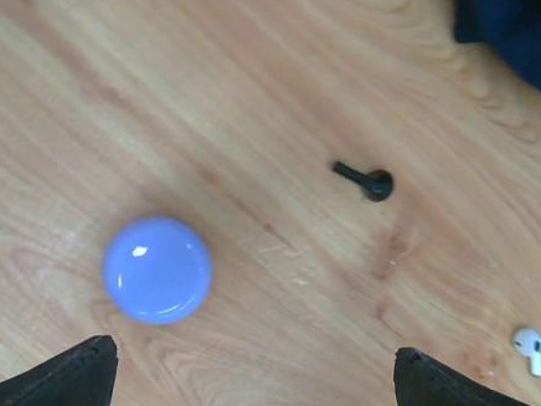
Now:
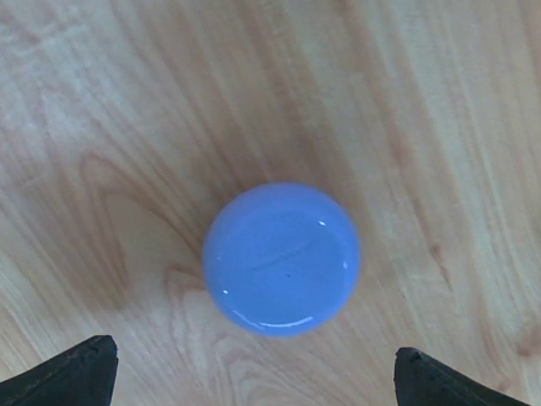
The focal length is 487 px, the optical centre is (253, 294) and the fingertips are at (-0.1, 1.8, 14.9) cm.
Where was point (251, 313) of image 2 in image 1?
[149, 309]
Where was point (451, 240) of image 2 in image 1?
[275, 216]
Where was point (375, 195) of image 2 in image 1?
[206, 207]
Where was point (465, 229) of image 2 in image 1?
[281, 205]
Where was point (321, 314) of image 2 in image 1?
[197, 295]
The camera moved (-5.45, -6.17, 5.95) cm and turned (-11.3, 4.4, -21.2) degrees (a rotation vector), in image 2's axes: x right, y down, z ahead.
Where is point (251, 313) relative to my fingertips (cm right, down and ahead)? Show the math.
Same point in image 1: (149, 309)
Lens distortion: small
Corrected for the turn = (149, 309) rotated by (11.3, -4.4, 21.2) degrees = (127, 166)
Parallax in y = 166 − 313 = -147 px
Pixels from centre = 166 − 294 = -128 px
Depth = (focal length × move down − pixels from centre × move ahead) ÷ parallax = (487 × (-6.17) − (-128) × 5.95) ÷ (-147) = (-3004.79 − (-761.6)) ÷ (-147) = -2243.19 ÷ (-147) = 15.3 cm
Right of the camera = (x − centre x) × depth ÷ focal length = (251 − 253) × 15.3 ÷ 487 = -0.1 cm
Down from the camera = (y − centre y) × depth ÷ focal length = (313 − 294) × 15.3 ÷ 487 = 0.6 cm
Offset = (right, down, depth) − fingertips = (-0.1, 0.6, 15.3) − (-0.1, 1.8, 14.9) = (0.0, -1.2, 0.4) cm
Between the fingers? maybe
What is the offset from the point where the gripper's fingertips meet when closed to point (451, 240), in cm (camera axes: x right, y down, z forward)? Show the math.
Same point in image 1: (275, 216)
Lens distortion: small
Corrected for the turn = (275, 216) rotated by (11.3, -4.4, 21.2) degrees = (285, 123)
Parallax in x = 285 − 451 = -166 px
Pixels from centre = 285 − 253 = 32 px
Depth = (focal length × move right − pixels from centre × move ahead) ÷ parallax = (487 × (-5.45) − 32 × 5.95) ÷ (-166) = (-2654.15 − 190.4) ÷ (-166) = -2844.55 ÷ (-166) = 17.1 cm
Right of the camera = (x − centre x) × depth ÷ focal length = (451 − 253) × 17.1 ÷ 487 = 7.0 cm
Down from the camera = (y − centre y) × depth ÷ focal length = (240 − 294) × 17.1 ÷ 487 = -1.9 cm
Offset = (right, down, depth) − fingertips = (7.0, -1.9, 17.1) − (-0.1, 1.8, 14.9) = (7.1, -3.7, 2.2) cm
Between the fingers? no
